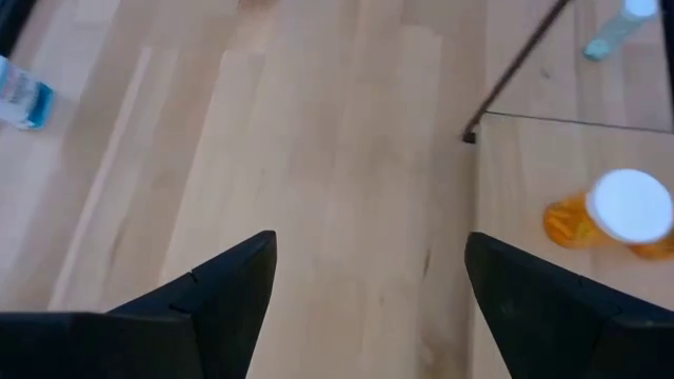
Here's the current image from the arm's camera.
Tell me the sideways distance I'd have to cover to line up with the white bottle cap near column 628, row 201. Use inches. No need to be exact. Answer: 6 inches right
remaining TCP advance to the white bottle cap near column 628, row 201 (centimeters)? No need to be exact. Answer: around 9 centimeters
